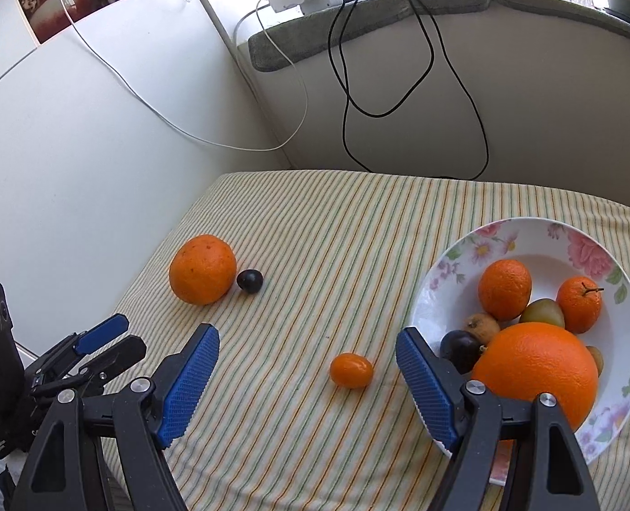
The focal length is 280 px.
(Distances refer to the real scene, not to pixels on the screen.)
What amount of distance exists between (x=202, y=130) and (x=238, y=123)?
0.278ft

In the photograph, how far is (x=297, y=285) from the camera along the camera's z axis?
0.815 feet

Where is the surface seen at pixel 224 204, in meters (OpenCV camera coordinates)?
(-0.131, -0.074, 0.388)

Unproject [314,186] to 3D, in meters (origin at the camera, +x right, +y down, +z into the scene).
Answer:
(-0.001, -0.084, 0.333)

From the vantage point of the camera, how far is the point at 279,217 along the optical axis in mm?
319

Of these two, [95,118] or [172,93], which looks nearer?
[95,118]

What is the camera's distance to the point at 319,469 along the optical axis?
5.54 inches

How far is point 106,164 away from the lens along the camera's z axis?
30.4 cm

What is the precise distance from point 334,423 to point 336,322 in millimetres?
78

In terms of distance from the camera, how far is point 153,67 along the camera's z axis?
0.317 m

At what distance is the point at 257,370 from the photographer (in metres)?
0.207

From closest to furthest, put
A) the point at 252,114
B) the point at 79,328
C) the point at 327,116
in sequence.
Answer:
1. the point at 79,328
2. the point at 327,116
3. the point at 252,114

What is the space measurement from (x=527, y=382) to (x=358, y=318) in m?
0.136

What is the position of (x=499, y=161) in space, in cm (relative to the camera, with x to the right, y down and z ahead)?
(31.2, -15.7, 37.9)

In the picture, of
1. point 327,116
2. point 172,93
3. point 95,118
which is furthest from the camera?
point 327,116

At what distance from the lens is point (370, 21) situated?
0.947ft

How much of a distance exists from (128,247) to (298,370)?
329 mm

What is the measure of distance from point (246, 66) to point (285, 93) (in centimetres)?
10.3

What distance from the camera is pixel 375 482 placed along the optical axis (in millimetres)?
125

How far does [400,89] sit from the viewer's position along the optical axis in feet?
1.206

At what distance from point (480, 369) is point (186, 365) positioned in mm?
130

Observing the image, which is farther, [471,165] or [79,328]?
[471,165]

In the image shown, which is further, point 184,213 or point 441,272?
point 184,213
